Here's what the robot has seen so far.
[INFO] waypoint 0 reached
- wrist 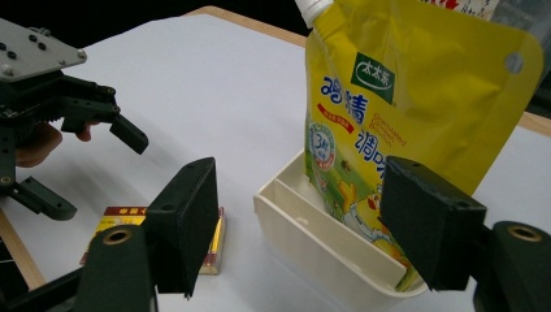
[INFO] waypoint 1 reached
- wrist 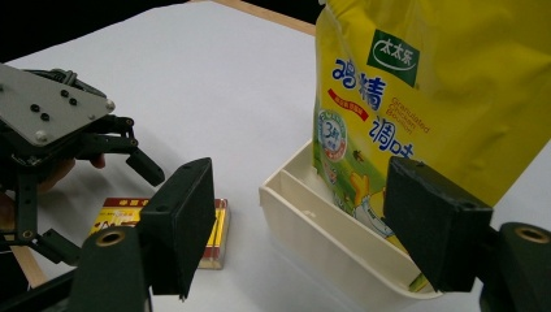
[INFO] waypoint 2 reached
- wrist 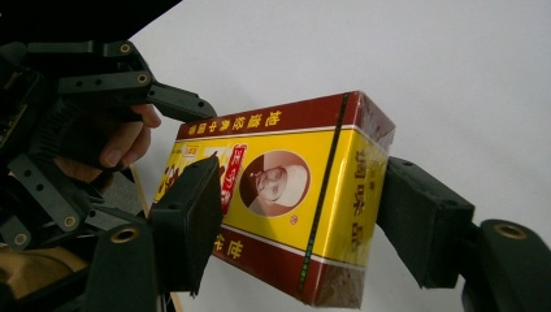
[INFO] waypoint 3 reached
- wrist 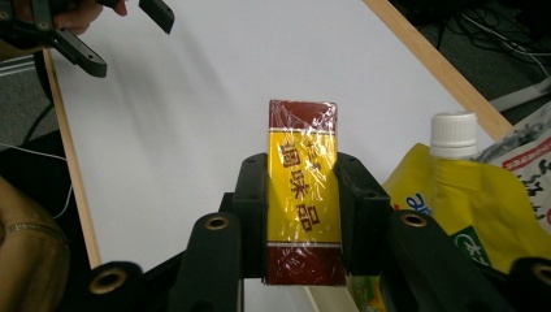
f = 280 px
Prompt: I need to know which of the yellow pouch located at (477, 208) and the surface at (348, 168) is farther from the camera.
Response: yellow pouch located at (477, 208)

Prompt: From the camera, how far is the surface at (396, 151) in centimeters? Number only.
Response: 36.7

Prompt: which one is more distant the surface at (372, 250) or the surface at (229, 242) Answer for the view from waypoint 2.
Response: surface at (372, 250)

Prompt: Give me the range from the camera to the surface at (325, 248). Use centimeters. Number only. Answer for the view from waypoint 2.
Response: 7.8

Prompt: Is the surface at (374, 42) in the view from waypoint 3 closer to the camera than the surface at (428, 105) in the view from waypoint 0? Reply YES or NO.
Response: NO.

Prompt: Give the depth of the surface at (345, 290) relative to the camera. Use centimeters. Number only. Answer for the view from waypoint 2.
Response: 8.4

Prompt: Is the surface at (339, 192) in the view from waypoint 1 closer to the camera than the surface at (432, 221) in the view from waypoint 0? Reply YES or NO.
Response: NO.

